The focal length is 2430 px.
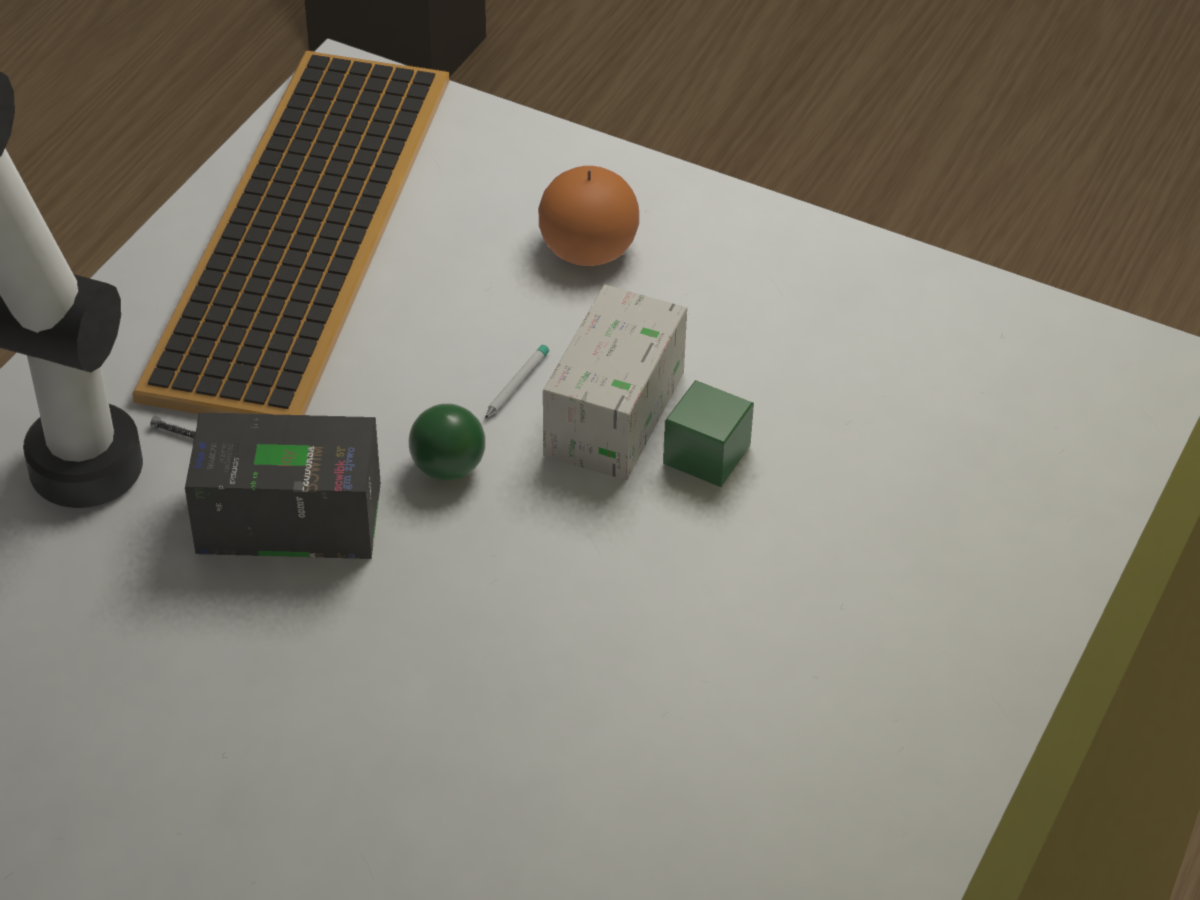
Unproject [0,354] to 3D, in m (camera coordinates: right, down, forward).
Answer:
(-0.771, -0.123, 3.125)

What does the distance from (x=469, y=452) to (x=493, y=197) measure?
12.97 inches

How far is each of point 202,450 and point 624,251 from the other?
0.409 meters

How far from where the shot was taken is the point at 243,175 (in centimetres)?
200.8

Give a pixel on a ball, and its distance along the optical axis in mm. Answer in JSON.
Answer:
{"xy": [447, 442], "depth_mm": 1754}

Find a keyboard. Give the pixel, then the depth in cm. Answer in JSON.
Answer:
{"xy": [294, 240], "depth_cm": 194.9}

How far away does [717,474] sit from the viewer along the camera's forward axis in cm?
178.4

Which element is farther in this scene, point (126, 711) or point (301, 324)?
point (301, 324)

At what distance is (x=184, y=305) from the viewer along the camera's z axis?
1900 millimetres

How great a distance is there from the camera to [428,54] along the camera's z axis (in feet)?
11.300

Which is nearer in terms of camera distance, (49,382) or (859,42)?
(49,382)

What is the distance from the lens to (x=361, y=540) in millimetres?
1726

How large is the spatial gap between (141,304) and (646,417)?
42.5 centimetres

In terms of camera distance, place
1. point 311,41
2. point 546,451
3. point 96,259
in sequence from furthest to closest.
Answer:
point 311,41
point 96,259
point 546,451

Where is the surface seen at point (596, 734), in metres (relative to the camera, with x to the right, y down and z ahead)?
(-0.002, 0.192, 1.637)

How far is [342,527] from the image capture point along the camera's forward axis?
1.716 meters

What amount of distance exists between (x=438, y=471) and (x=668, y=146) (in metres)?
1.736

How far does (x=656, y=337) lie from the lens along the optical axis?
180.0 cm

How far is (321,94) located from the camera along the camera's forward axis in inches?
81.80
